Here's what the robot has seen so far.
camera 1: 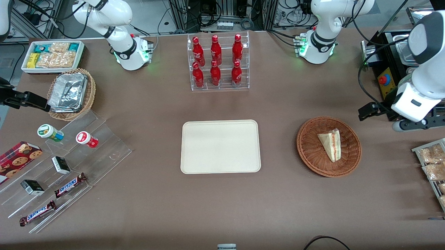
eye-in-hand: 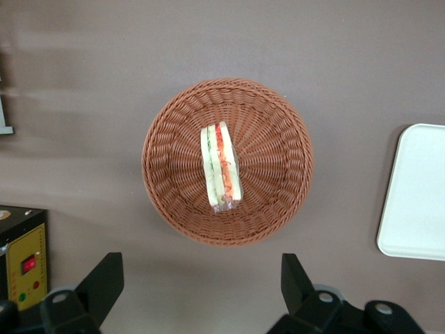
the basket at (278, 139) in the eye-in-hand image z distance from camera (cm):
50
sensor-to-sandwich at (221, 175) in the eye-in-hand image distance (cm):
41
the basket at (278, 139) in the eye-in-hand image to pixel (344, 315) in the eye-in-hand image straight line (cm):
42
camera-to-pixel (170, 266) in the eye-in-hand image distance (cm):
56
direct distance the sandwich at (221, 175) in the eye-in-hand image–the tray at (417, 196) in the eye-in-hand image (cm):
40
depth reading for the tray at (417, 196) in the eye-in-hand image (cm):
53
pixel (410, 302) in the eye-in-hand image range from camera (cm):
57
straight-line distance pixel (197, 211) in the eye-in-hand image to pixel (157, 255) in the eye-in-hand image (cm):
14
